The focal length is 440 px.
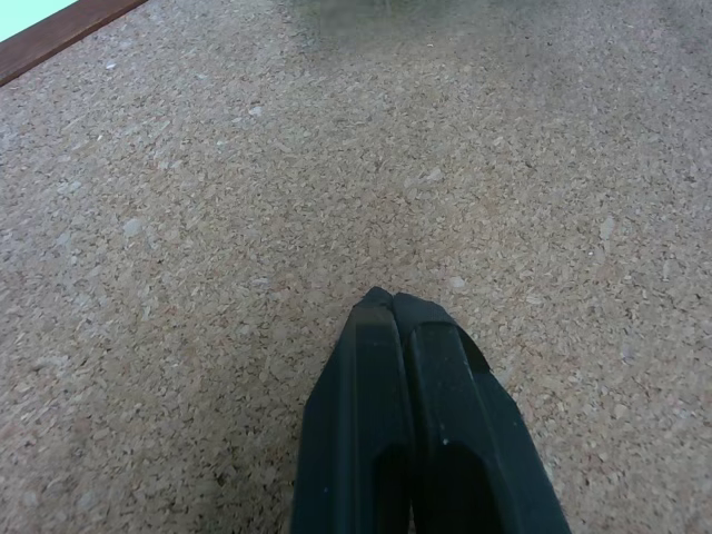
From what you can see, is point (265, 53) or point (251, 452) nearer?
point (251, 452)

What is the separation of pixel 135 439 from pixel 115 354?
0.068 ft

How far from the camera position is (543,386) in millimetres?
96

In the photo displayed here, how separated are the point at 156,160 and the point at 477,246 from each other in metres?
0.096

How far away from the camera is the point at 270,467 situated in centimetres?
8.8

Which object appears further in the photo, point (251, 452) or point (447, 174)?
point (447, 174)

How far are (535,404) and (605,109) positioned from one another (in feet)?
0.342

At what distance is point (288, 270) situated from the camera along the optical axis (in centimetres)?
11.1

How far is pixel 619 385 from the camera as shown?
0.097m

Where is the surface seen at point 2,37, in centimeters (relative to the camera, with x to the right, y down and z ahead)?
(-12.8, -8.5, 15.7)

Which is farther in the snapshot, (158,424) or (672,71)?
(672,71)

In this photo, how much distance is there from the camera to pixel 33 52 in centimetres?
15.2

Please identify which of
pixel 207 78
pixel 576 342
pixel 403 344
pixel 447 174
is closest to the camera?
pixel 403 344

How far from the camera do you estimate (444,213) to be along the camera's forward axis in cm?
12.0

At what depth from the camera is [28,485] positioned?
86mm

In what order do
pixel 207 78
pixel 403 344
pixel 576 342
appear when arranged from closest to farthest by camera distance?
pixel 403 344, pixel 576 342, pixel 207 78

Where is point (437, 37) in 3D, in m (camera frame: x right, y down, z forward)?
(0.030, -0.086, 0.161)

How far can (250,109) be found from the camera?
0.140 m

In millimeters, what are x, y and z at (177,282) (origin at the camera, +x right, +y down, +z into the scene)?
(-45, 3, 109)

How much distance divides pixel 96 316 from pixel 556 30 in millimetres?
183

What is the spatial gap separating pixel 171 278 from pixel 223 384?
0.103 ft

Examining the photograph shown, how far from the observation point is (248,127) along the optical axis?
136mm

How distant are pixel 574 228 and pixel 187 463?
111 millimetres
